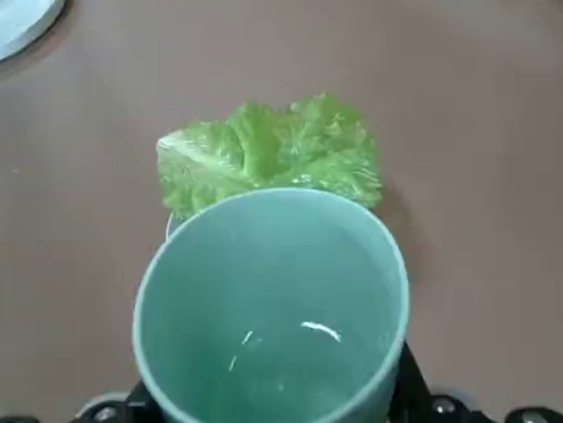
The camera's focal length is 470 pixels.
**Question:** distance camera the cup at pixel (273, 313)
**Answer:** 17.1 cm

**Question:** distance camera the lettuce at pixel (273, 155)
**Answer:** 31.1 cm

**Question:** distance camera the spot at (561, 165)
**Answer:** 30.1 cm

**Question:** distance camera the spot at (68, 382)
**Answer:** 34.9 cm

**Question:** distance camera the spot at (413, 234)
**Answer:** 31.4 cm

